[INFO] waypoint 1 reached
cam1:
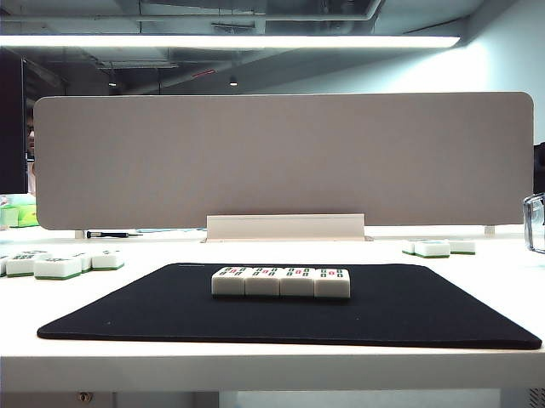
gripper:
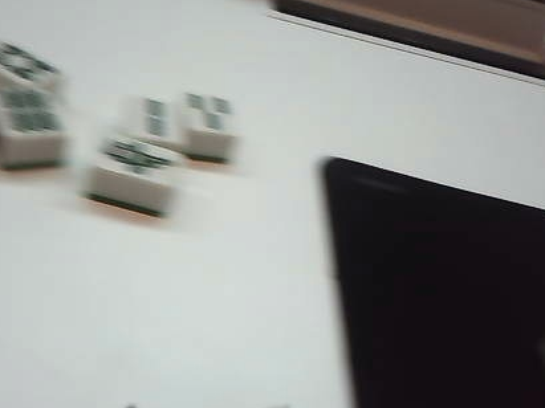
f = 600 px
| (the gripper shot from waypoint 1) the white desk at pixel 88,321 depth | 25.2 cm. |
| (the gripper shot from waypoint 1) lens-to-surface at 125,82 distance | 41.3 cm. |
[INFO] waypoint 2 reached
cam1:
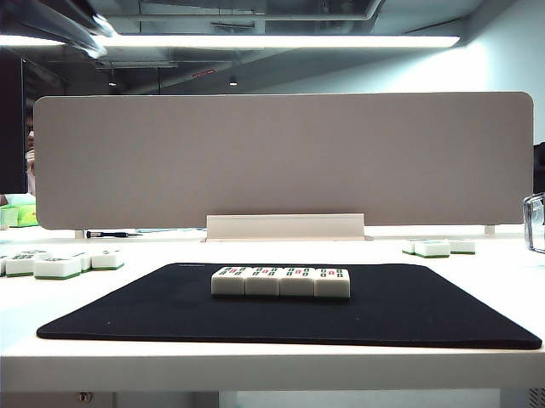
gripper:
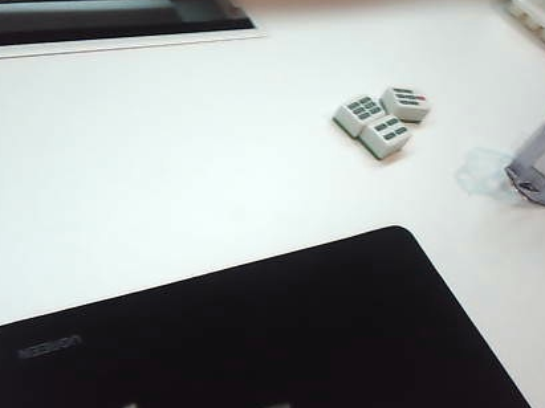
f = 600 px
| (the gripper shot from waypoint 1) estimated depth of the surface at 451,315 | 33.2 cm. |
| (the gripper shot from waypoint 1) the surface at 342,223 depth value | 36.6 cm. |
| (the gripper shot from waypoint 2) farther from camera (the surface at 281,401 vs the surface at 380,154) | The surface at 380,154. |
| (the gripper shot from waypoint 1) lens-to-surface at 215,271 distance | 30.0 cm. |
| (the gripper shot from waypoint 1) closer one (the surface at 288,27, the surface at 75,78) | The surface at 75,78. |
